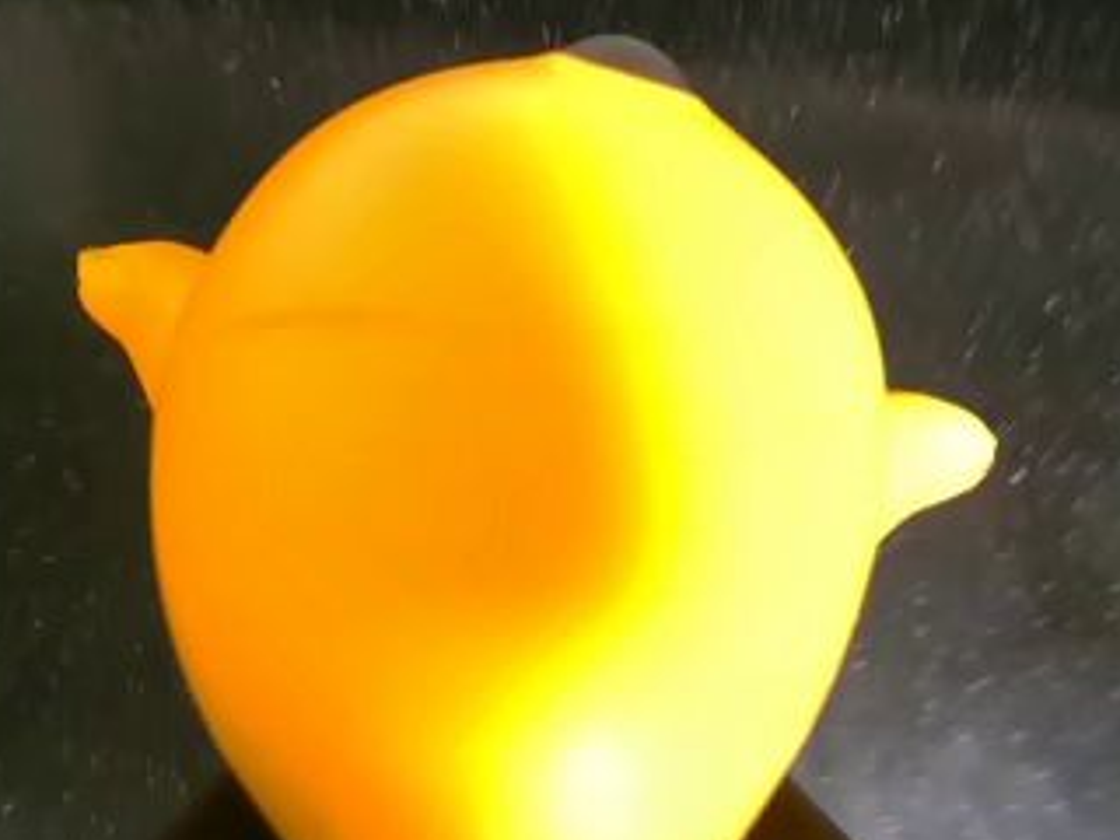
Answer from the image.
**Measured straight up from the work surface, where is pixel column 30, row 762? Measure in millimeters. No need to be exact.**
0

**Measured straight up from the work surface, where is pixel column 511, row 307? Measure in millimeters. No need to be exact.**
141

